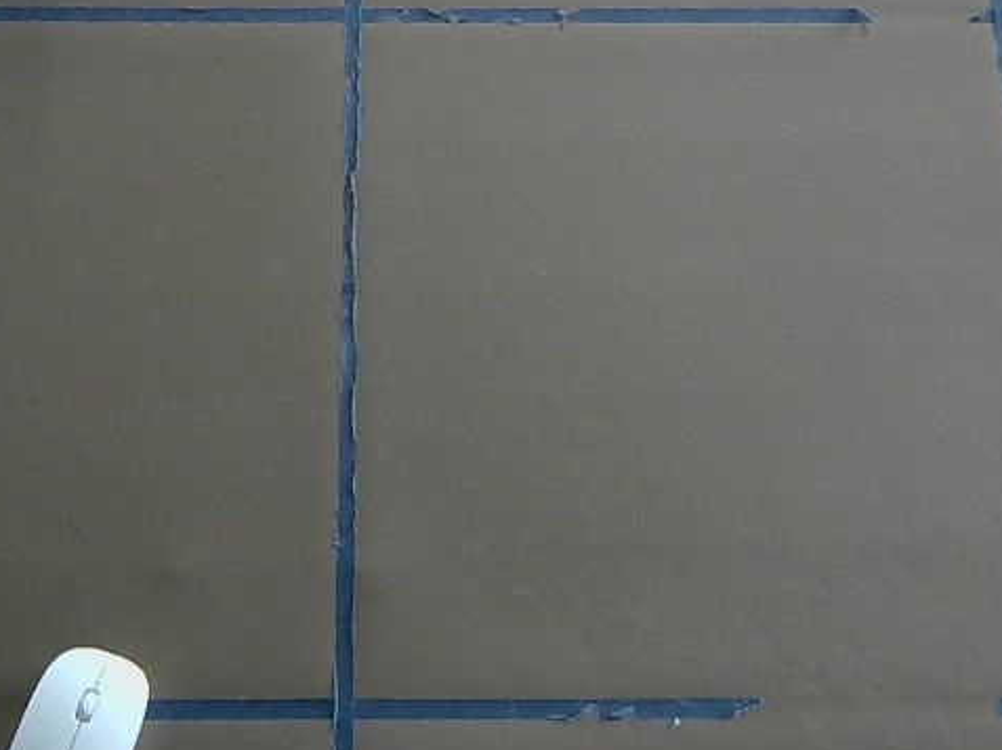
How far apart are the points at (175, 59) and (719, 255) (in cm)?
34.2
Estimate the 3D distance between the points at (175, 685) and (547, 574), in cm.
20.3
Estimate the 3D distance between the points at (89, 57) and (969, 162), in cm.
52.7
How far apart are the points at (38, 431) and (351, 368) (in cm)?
17.5
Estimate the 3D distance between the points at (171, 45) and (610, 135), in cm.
26.9
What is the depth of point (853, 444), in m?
0.808
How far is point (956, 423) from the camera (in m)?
0.816
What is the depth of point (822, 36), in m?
0.894
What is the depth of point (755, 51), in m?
0.893
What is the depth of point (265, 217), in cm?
85.2
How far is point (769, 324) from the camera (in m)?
0.831
